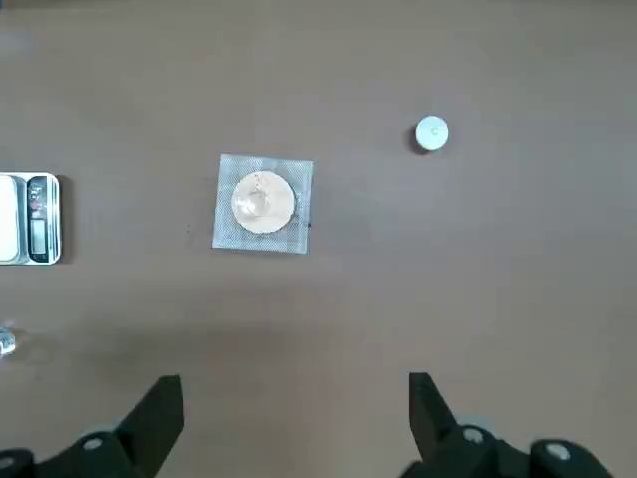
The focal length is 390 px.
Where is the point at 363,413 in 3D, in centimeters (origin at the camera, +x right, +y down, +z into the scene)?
(7.7, 29.9, 65.8)

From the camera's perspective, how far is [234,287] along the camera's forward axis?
25.65 inches

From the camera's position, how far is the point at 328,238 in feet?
2.13

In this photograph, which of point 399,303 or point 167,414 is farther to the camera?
point 399,303

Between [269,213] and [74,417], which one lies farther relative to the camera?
[74,417]

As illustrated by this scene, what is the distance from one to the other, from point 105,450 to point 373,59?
666 millimetres

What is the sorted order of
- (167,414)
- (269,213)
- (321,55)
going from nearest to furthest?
(167,414), (269,213), (321,55)

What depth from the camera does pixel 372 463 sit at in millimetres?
660

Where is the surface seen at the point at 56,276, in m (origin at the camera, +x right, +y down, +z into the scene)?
(-0.441, 0.063, 0.649)

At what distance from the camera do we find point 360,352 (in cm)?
65.5

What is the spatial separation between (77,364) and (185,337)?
0.19m

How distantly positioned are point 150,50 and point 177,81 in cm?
6.8

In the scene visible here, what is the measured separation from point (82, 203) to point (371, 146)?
0.49 m

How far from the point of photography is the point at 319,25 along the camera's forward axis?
2.099 ft

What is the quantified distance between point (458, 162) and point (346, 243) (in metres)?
0.23

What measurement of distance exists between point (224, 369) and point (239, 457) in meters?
0.16

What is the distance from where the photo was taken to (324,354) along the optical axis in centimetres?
65.5

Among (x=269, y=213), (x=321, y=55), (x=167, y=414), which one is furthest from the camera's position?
(x=321, y=55)

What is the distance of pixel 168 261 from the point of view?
0.65 meters

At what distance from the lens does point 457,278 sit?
2.140ft

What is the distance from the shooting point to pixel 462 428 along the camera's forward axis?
0.10 metres

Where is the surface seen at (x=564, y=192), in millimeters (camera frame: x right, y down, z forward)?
(416, -79, 648)
